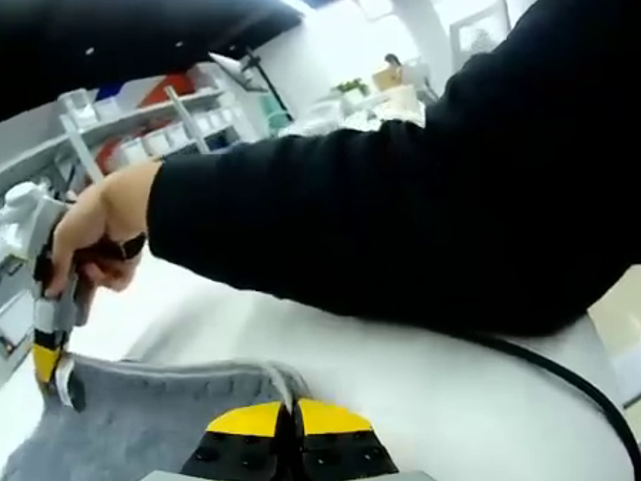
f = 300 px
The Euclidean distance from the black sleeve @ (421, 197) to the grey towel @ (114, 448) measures 0.242 metres.
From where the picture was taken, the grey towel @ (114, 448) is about 0.132 metres away.
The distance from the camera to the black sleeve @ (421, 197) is 0.131 metres.
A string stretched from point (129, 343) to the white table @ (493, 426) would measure 0.378 metres.
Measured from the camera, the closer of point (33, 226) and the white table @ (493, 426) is the white table @ (493, 426).
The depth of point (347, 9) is 4.143 metres.
